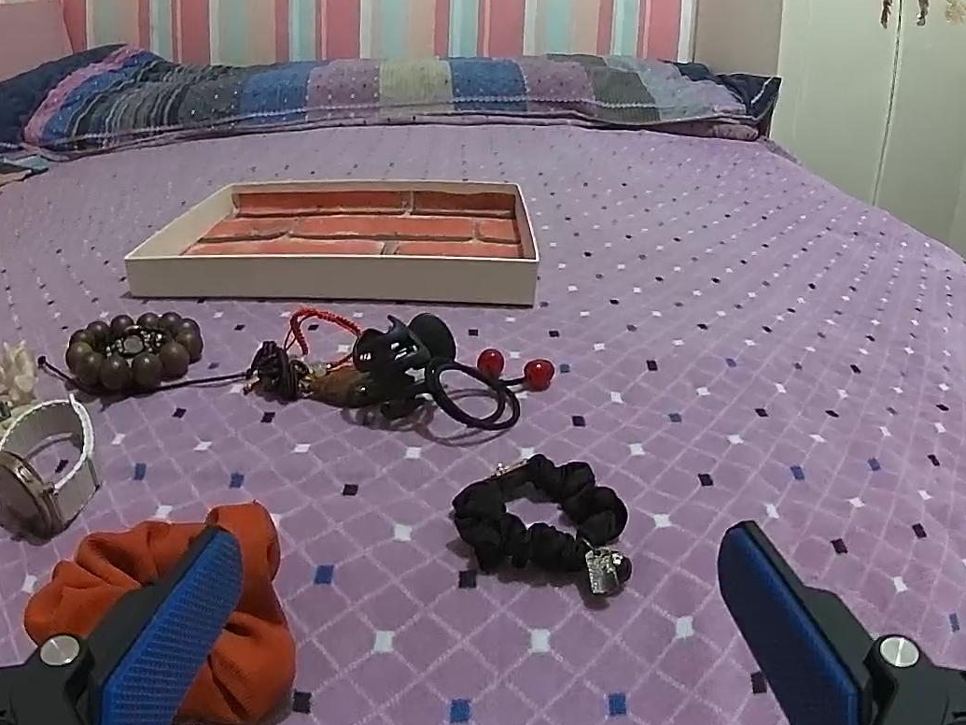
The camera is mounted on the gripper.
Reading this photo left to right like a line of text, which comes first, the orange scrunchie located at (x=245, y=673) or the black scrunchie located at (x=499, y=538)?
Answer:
the orange scrunchie
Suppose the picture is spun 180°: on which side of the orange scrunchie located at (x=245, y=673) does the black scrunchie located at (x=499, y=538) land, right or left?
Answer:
left
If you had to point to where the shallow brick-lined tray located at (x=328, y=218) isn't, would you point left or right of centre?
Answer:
right
